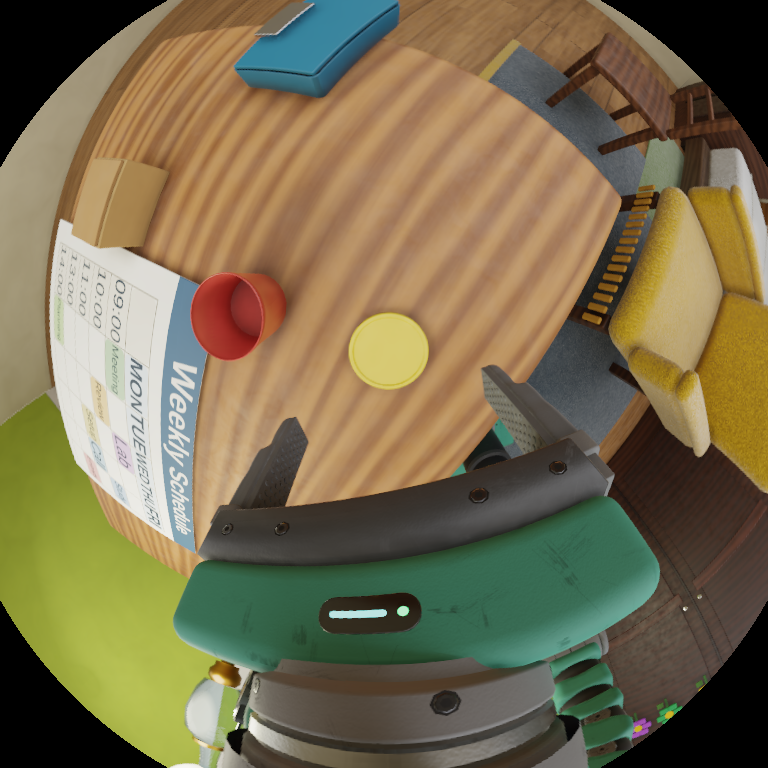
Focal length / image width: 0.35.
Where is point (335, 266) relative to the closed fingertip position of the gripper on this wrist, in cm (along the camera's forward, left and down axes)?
(15.2, 6.3, -16.0)

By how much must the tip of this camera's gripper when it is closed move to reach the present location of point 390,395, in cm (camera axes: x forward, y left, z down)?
(22.5, -0.6, 0.3)

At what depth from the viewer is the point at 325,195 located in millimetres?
265

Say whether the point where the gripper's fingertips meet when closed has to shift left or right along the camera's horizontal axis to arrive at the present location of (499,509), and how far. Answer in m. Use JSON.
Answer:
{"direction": "right", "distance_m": 0.021}

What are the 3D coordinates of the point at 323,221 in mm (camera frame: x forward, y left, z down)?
(280, 75, -200)

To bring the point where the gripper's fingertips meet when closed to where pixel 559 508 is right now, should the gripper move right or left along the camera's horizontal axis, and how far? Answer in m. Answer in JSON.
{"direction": "right", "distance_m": 0.033}

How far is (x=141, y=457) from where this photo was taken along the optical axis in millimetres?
429

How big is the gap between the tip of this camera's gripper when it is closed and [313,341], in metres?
0.226

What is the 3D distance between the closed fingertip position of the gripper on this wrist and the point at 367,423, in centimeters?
24.9

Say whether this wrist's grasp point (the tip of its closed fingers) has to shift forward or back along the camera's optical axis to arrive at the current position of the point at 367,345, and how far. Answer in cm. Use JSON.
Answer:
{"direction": "forward", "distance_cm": 18.7}

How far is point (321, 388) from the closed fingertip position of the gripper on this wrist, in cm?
23.8

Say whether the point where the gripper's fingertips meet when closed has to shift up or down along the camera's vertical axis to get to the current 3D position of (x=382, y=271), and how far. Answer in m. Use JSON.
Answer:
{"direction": "up", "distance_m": 0.152}

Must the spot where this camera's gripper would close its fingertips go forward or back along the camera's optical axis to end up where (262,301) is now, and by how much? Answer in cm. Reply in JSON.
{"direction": "forward", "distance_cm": 8.9}

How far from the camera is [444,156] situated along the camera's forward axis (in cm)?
24.3

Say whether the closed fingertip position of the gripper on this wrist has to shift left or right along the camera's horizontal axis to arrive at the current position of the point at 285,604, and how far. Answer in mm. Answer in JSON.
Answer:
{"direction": "left", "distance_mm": 23}

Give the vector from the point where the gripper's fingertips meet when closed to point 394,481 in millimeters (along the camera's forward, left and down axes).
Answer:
(293, -15, 158)

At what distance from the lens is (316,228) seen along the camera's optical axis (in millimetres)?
283

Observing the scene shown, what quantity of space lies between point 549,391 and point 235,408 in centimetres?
136.3

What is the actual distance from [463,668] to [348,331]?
34.1 centimetres

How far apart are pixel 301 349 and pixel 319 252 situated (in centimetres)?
13.1
